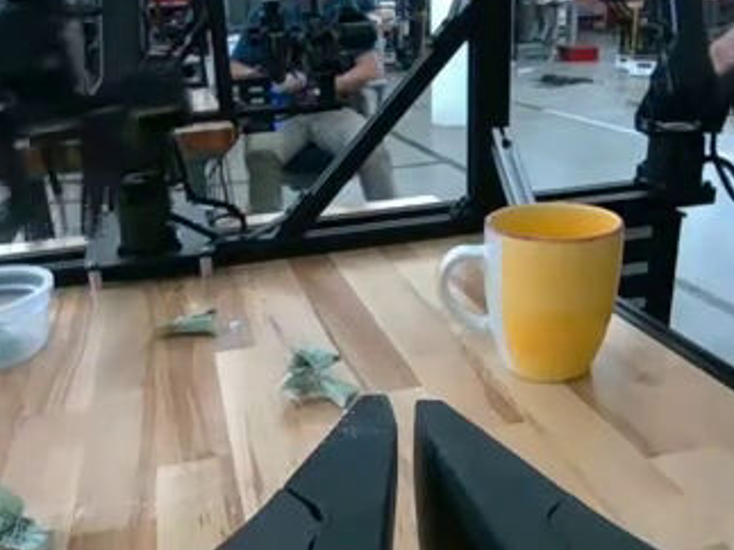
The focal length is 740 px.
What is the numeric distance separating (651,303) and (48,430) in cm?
65.4

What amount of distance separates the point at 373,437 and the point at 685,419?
1.336ft

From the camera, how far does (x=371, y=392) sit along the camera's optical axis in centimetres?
49.0

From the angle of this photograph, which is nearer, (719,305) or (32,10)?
(32,10)

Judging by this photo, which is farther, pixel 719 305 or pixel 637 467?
pixel 719 305

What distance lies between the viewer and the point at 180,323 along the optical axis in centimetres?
61.0

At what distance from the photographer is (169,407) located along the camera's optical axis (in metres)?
0.483

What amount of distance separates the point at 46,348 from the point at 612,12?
14.477ft

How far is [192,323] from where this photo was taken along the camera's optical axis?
1.999ft

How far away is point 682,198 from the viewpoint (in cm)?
83.2

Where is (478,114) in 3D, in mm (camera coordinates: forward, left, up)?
(761, -112, 162)

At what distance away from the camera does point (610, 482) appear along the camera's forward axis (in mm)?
386

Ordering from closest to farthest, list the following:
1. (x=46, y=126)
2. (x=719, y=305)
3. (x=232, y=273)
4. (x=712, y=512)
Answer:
(x=712, y=512)
(x=46, y=126)
(x=232, y=273)
(x=719, y=305)

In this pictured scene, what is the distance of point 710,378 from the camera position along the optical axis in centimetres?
48.5

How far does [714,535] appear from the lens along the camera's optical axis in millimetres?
345

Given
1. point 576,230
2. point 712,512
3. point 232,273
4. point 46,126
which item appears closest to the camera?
point 712,512

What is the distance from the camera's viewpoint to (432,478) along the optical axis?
85 millimetres

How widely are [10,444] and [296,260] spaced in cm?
35.9

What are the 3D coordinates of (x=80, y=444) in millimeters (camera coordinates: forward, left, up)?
(444, 177, -105)

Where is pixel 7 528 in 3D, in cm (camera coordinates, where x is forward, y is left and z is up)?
(36.8, 18.7, -13.1)

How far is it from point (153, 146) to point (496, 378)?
39.5 centimetres

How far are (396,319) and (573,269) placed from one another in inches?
7.30

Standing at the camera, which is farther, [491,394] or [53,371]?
[53,371]
